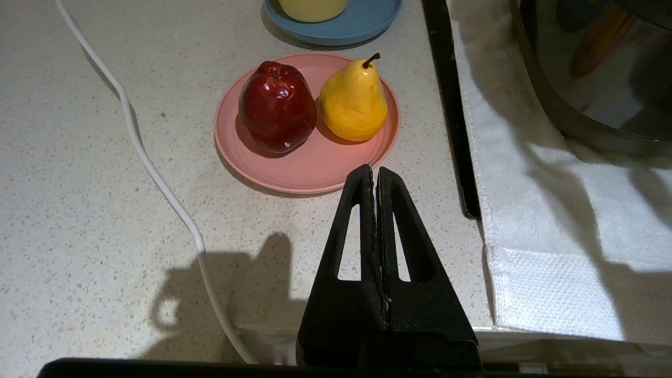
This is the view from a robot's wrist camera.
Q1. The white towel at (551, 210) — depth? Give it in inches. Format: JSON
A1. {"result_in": 12.5}

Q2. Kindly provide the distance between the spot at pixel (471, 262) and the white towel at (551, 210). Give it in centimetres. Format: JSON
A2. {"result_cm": 9.7}

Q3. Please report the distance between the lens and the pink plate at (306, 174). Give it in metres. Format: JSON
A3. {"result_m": 0.336}

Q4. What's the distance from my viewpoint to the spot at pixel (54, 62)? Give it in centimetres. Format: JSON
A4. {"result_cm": 41.8}

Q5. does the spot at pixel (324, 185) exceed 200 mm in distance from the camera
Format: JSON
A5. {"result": true}

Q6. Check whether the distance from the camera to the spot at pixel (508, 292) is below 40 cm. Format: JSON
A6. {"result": true}

